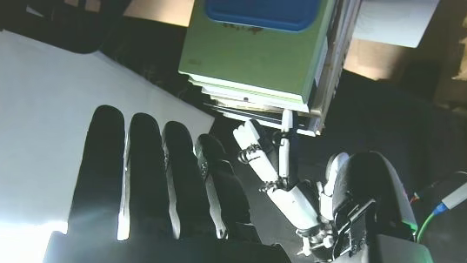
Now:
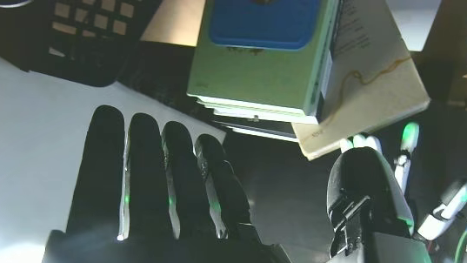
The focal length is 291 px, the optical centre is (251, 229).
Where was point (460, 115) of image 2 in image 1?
[447, 116]
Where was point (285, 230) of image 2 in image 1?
[270, 222]
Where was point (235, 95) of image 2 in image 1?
[229, 75]
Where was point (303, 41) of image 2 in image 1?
[305, 23]
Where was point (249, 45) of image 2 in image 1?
[247, 23]
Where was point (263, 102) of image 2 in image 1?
[257, 85]
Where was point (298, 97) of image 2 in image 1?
[297, 82]
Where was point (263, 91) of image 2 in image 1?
[259, 74]
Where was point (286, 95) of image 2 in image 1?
[284, 79]
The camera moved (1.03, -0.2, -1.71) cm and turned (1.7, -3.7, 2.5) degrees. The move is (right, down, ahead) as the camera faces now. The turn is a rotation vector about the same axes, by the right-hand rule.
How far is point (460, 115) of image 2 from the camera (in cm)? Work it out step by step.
Same point in image 1: (447, 116)
Lens distortion: too large to triangulate
Depth ≈ 94.2 cm
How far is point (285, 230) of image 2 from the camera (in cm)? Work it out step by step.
Same point in image 1: (270, 222)
Lens distortion: small
With the camera's turn undone = (270, 222) rotated by (-1.7, 3.7, -2.5) degrees = (289, 229)
Disparity in x = 289 - 285 = 4 px, too small to triangulate
Depth ≈ 98.1 cm
